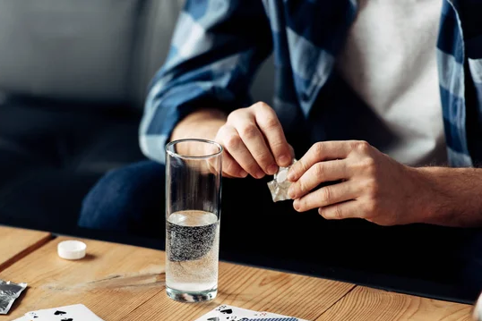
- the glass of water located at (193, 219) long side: 7 inches
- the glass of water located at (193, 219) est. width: 2 inches
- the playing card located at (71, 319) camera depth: 45 inches
